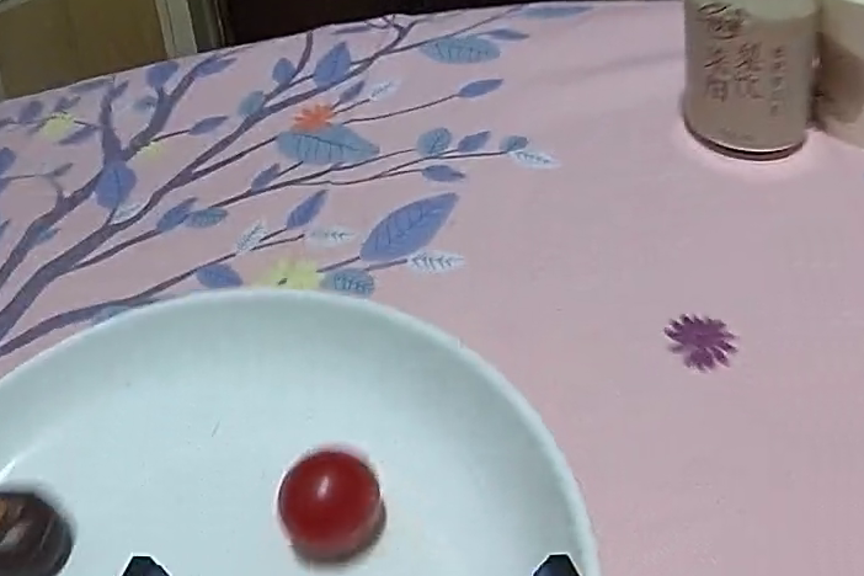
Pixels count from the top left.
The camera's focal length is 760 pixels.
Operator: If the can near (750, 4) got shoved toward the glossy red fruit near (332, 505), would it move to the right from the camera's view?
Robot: no
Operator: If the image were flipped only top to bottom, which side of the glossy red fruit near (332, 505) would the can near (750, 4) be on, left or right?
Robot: right
